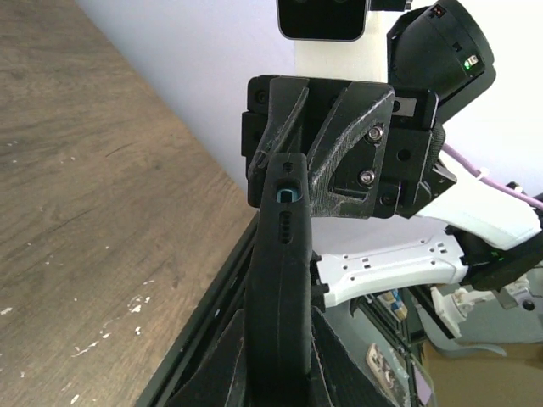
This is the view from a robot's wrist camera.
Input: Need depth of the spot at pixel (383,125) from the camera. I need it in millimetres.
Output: 149
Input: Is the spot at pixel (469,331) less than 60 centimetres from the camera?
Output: No.
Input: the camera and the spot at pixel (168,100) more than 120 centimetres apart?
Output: No.
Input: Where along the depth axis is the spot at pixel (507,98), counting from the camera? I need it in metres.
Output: 0.592
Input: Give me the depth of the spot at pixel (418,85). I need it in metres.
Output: 0.219
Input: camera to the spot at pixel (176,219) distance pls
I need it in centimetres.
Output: 53.9
